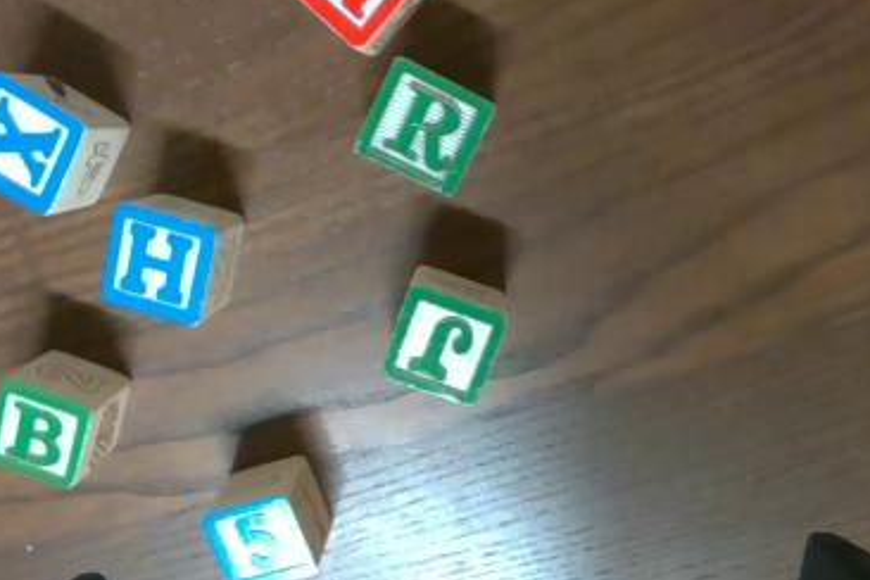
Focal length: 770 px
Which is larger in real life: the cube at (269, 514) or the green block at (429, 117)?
cube
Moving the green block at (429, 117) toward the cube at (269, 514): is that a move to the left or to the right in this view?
left
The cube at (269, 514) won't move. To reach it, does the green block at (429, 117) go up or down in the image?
down
